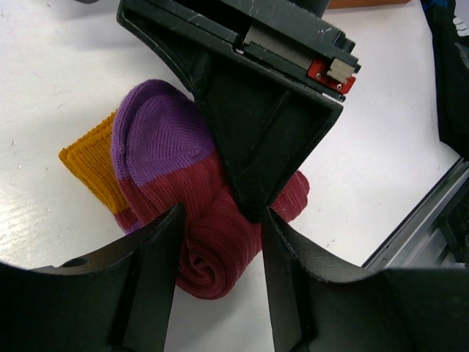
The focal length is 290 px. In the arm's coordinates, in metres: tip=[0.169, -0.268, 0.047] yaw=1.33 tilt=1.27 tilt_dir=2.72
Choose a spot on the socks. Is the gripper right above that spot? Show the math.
Socks: at (212, 249)
Going straight down, the gripper lands at: (217, 213)
Gap right in the image ≈ -0.004 m
Gap up in the image ≈ -0.020 m
Image right, in the arm's axes = (cos(yaw), sin(yaw)) = (cos(1.33), sin(1.33)) = (0.238, 0.971)
Image up, in the arm's axes = (-sin(yaw), cos(yaw)) = (-0.971, 0.238)
Move = gap right · image right + gap up · image up = -0.004 · (0.238, 0.971) + (-0.020) · (-0.971, 0.238) = (0.018, -0.009) m
Goal = tip + move = (0.169, -0.268) + (0.018, -0.009) = (0.187, -0.277) m
Distance to move = √(0.018² + (-0.009)²) = 0.02012 m
Lined up (within 0.02 m)? 0.02012 ≥ 0.02, so no
